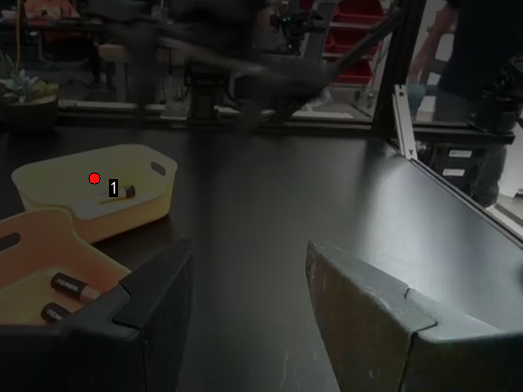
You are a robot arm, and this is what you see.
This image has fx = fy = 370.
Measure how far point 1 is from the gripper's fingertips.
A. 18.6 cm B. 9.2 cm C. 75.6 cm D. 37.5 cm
D.
